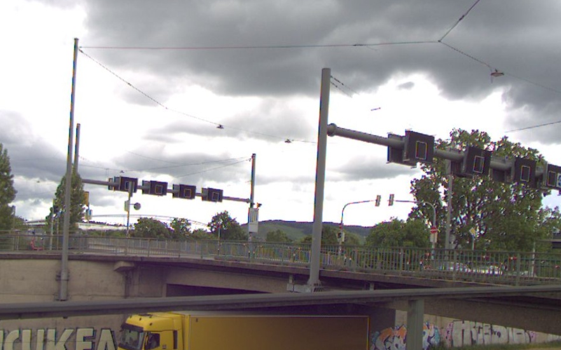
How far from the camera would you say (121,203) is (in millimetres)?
35888

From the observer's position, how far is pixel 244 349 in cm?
3375

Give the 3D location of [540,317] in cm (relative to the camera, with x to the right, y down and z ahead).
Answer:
(783, 423, 2045)

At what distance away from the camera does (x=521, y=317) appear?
2086cm

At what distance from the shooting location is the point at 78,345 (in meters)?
33.8

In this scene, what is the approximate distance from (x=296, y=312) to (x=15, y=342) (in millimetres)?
15954

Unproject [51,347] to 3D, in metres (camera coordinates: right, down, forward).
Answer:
(-12.66, 9.19, 32.66)

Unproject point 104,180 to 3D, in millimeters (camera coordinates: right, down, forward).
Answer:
(-15509, 345, 54016)

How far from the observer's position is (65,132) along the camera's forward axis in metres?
34.1

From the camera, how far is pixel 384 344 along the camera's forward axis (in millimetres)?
50539

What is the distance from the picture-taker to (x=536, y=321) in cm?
2053

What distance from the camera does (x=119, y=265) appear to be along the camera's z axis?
35.7 metres

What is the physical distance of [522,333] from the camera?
66089 mm

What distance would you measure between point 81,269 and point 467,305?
21241mm

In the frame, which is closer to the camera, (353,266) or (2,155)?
(353,266)

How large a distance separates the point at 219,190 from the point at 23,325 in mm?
31727

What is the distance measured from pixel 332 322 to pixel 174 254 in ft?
35.5

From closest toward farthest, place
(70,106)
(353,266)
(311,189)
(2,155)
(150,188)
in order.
(311,189) < (353,266) < (70,106) < (2,155) < (150,188)

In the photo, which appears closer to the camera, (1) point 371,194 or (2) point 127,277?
(2) point 127,277

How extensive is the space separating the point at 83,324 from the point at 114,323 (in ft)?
6.51

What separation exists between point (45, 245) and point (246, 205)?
2669 cm

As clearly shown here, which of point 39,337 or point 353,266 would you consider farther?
point 39,337

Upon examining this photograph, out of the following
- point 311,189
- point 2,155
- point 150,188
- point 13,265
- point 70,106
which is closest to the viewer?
point 311,189
